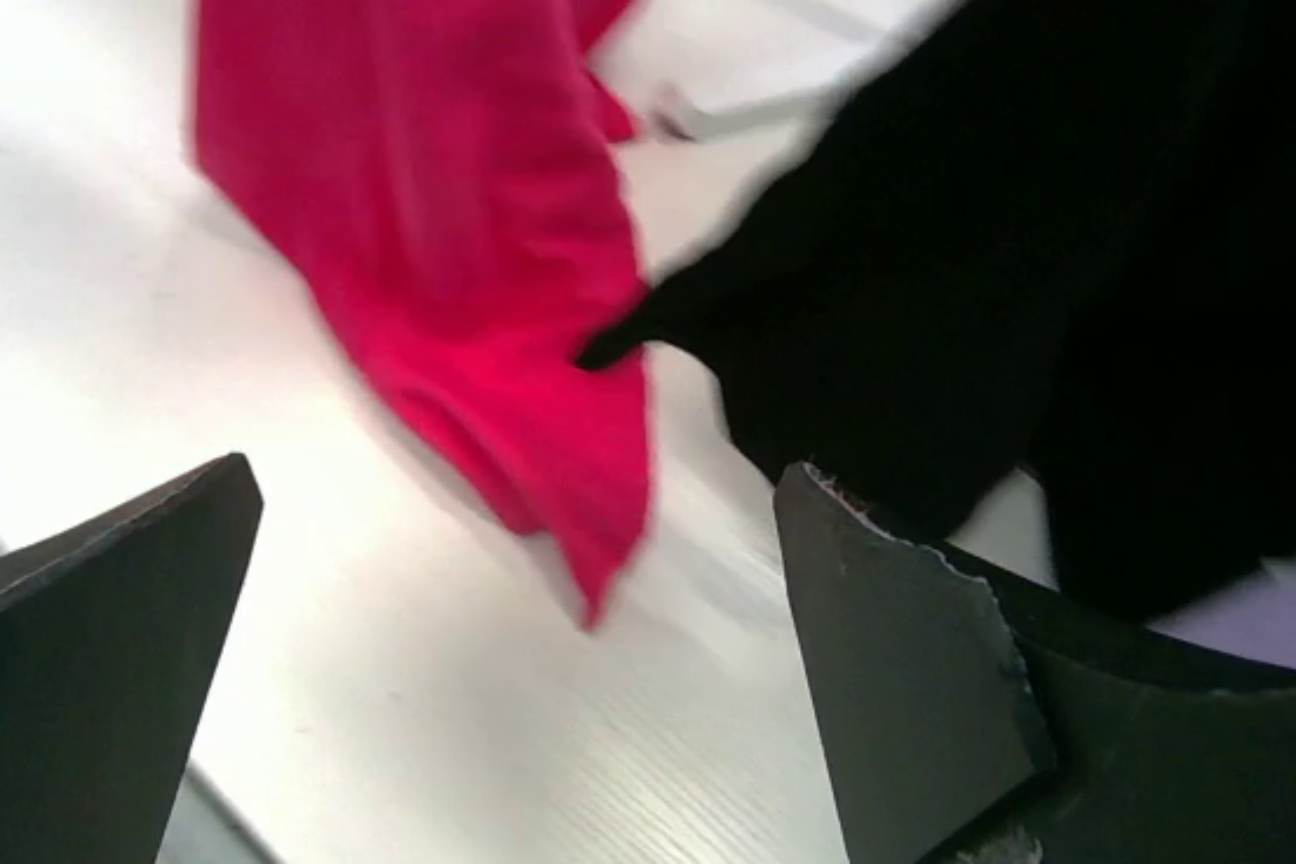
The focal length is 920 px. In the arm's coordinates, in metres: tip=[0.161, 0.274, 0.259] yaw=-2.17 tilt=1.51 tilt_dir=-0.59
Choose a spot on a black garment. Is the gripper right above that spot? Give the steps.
Black garment: at (1029, 261)
Spot straight below the gripper: (552, 800)
Offset right in the picture ≈ 0.116 m
Offset up in the picture ≈ 0.075 m
Picture right, in the arm's axes = (cos(yaw), sin(yaw)) = (cos(-2.17), sin(-2.17)) = (-0.564, -0.826)
Picture up, in the arm's axes = (-sin(yaw), cos(yaw)) = (0.826, -0.564)
Move = offset right · picture right + offset up · picture up = 0.116 · (-0.564, -0.826) + 0.075 · (0.826, -0.564) = (-0.003, -0.138) m
Target = tip + move = (0.161, 0.274) + (-0.003, -0.138) = (0.158, 0.136) m
Length of the move = √((-0.003)² + (-0.138)²) = 0.138 m
Lined up (within 0.02 m)? 0.138 ≥ 0.02, so no
